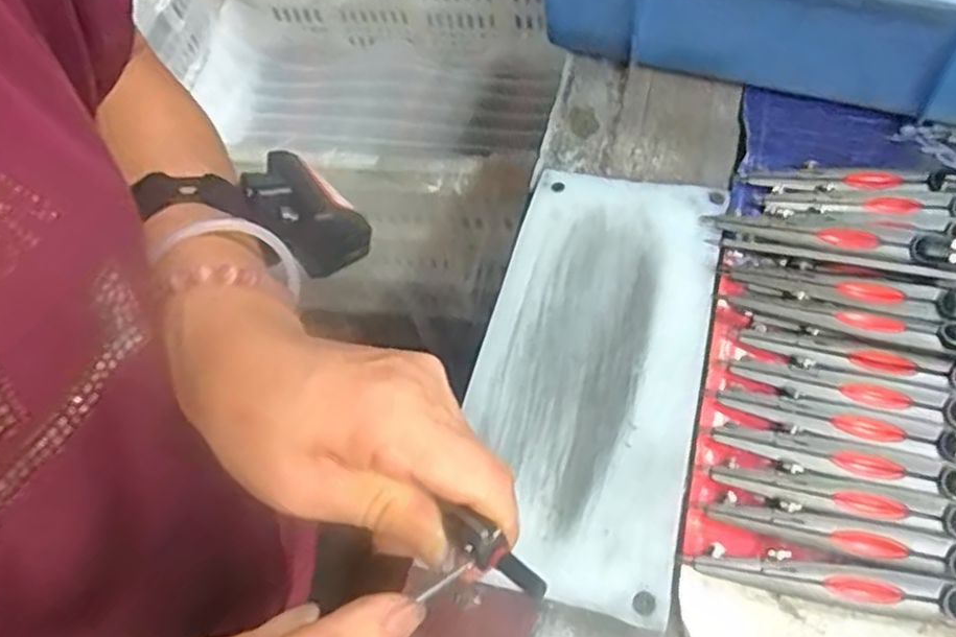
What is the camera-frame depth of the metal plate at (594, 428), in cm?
31.9
